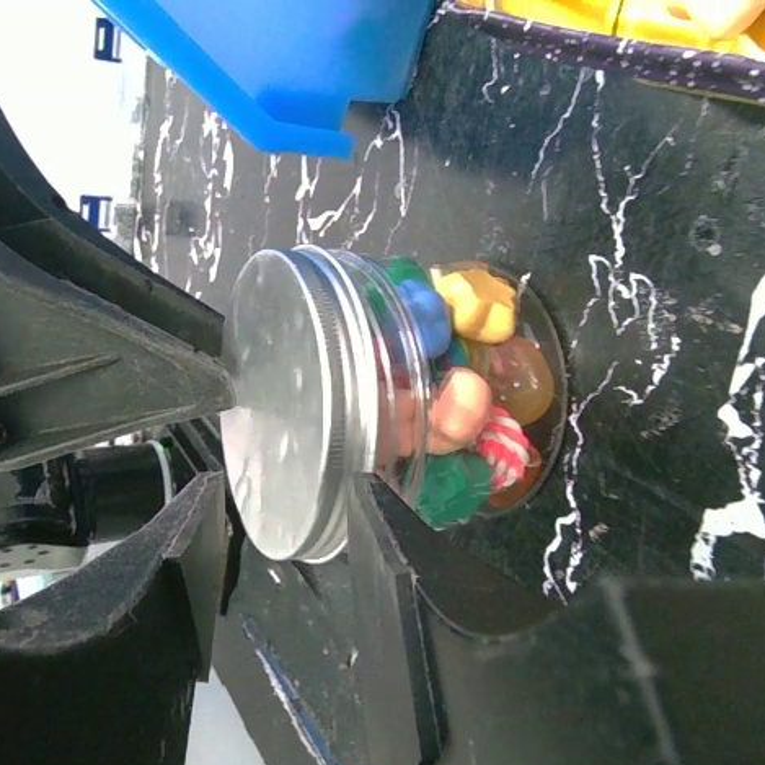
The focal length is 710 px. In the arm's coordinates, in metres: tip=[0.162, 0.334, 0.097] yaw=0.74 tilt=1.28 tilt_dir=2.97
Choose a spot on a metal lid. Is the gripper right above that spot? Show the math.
Metal lid: pixel (286, 346)
Spot straight below the gripper: (505, 471)
Error right in the image ≈ -0.025 m
Error up in the image ≈ 0.031 m
Image right, in the arm's axes = (cos(yaw), sin(yaw)) = (cos(0.74), sin(0.74)) = (0.738, 0.674)
Image up, in the arm's axes = (-sin(yaw), cos(yaw)) = (-0.674, 0.738)
Move = error right × image right + error up × image up = -0.025 × (0.738, 0.674) + 0.031 × (-0.674, 0.738) = (-0.039, 0.006) m
New position = tip + move = (0.162, 0.334) + (-0.039, 0.006) = (0.123, 0.340) m
Length of the move = √((-0.039)² + 0.006²) = 0.039 m
Lined up (within 0.02 m)? 0.039 ≥ 0.02, so no
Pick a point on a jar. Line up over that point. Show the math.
Jar: pixel (392, 358)
Spot straight below the gripper: (505, 471)
Error right in the image ≈ -0.003 m
Error up in the image ≈ 0.027 m
Image right, in the arm's axes = (cos(yaw), sin(yaw)) = (cos(0.74), sin(0.74)) = (0.738, 0.674)
Image up, in the arm's axes = (-sin(yaw), cos(yaw)) = (-0.674, 0.738)
Move = error right × image right + error up × image up = -0.003 × (0.738, 0.674) + 0.027 × (-0.674, 0.738) = (-0.020, 0.018) m
New position = tip + move = (0.162, 0.334) + (-0.020, 0.018) = (0.142, 0.352) m
Length of the move = √((-0.020)² + 0.018²) = 0.027 m
Lined up to begin with (within 0.02 m)? 0.027 ≥ 0.02, so no
